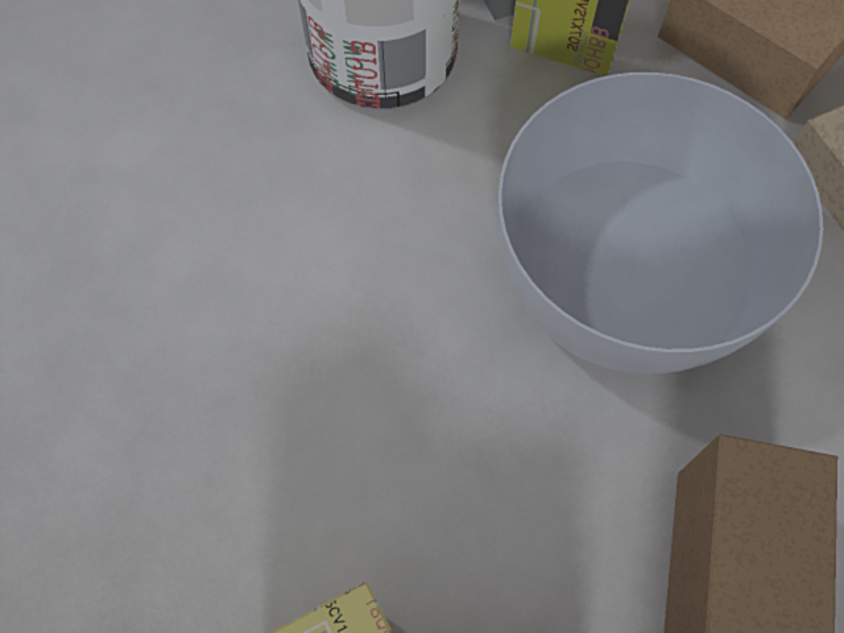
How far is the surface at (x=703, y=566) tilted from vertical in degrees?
0 deg
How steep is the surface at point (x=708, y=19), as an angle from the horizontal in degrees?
90 deg
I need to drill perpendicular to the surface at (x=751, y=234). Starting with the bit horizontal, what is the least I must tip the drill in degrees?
21 deg
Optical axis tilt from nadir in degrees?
24 deg
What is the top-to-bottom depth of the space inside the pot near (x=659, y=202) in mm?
45 mm
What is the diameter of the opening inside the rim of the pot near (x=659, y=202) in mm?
111 mm
